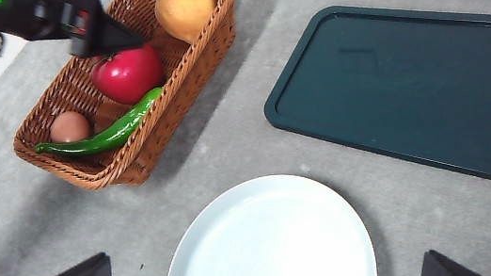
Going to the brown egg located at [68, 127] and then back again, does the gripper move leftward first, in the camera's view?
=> yes
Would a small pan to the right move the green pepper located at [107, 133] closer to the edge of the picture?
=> yes
